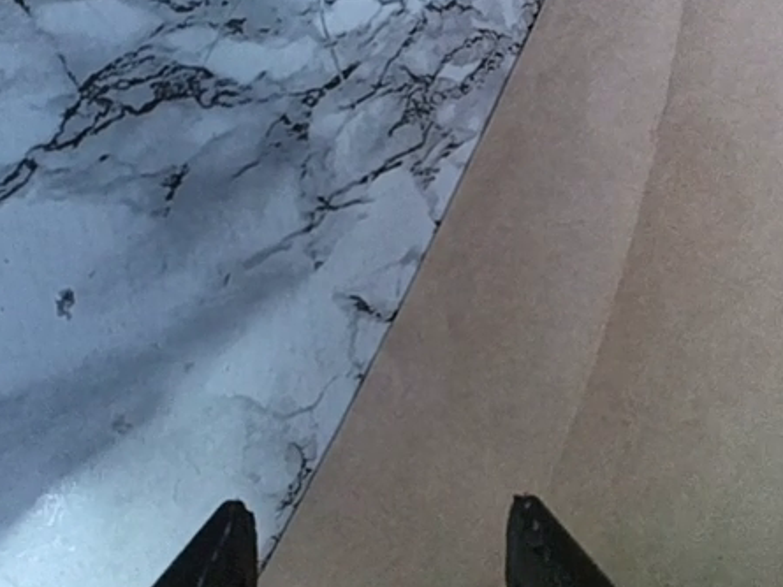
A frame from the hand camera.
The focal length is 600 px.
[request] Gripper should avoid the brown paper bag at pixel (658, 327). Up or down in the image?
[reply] down
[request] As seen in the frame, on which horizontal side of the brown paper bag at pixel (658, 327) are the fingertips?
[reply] left
